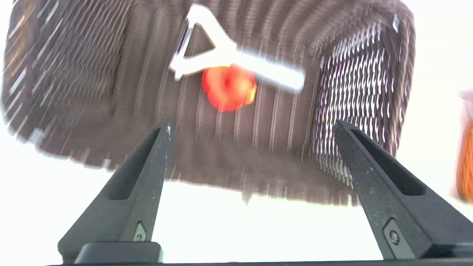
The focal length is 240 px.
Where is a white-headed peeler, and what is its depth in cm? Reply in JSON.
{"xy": [229, 55], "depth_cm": 27.3}
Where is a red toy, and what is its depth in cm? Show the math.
Position in the image: (228, 88)
Endpoints: (204, 91), (256, 85)
Apparent size = √((256 - 204)² + (91 - 85)²) = 52 px
Physical size ≈ 6.3 cm
Depth = focal length × physical size / apparent size = 240 × 6.3 / 52 = 29.1 cm
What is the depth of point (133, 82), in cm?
25.5
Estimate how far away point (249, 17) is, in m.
0.273
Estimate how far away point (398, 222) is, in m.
0.106
